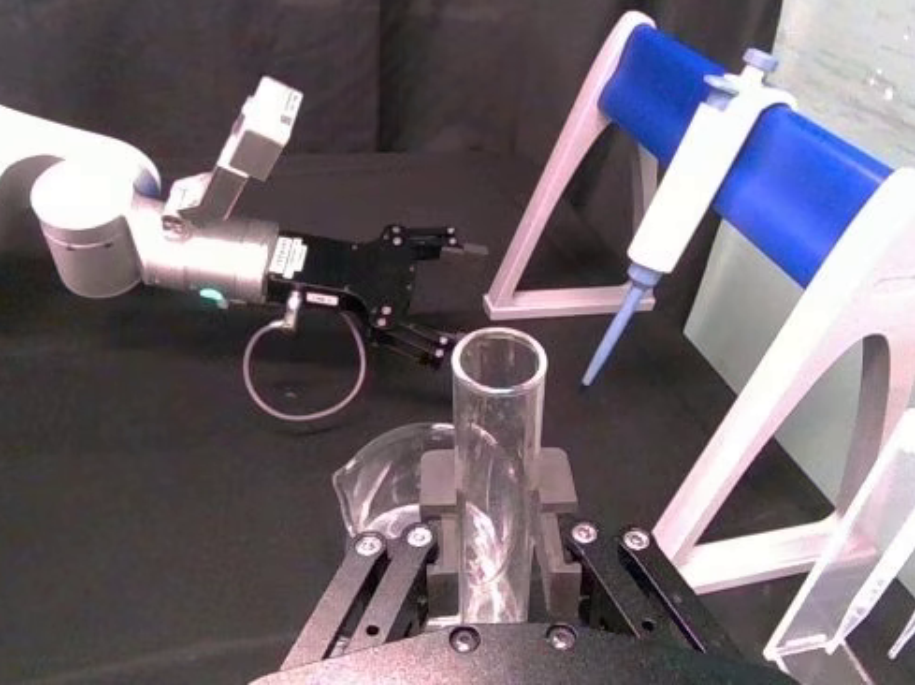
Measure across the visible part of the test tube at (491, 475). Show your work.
Real span ≈ 1.5 cm
Edge pixels: (455, 475), (536, 475)
Apparent span = 536 - 455 = 81 px
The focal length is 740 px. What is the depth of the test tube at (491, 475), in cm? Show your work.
Depth = focal length * real span / apparent span = 740 * 1.5 / 81 = 13.7 cm
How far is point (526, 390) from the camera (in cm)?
12.6
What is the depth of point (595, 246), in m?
0.794
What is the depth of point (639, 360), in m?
0.640
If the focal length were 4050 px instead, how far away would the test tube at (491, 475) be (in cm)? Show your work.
Depth = focal length * real span / apparent span = 4050 * 1.5 / 81 = 75.0 cm
